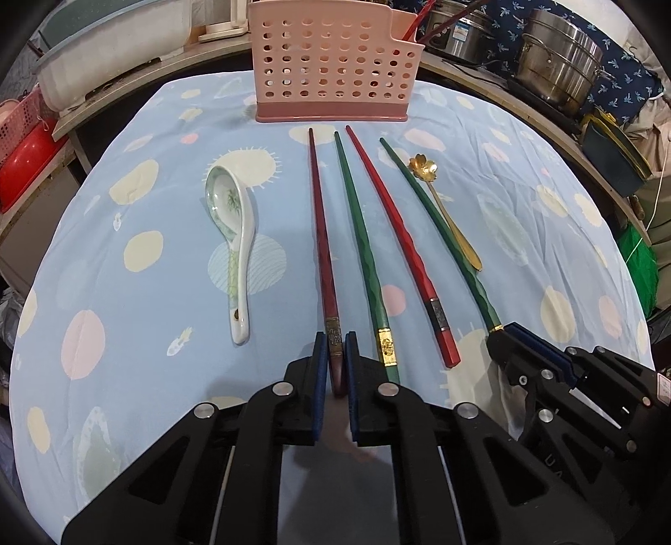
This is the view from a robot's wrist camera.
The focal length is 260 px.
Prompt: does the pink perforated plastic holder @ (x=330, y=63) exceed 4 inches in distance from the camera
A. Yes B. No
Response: A

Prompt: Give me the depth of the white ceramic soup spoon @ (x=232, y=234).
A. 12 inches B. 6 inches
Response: B

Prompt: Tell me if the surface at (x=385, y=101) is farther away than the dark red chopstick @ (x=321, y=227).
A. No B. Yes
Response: B

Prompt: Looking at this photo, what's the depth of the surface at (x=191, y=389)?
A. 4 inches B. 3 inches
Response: A

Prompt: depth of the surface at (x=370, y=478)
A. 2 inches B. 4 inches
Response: B

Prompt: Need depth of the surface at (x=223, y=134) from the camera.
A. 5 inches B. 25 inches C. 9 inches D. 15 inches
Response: C

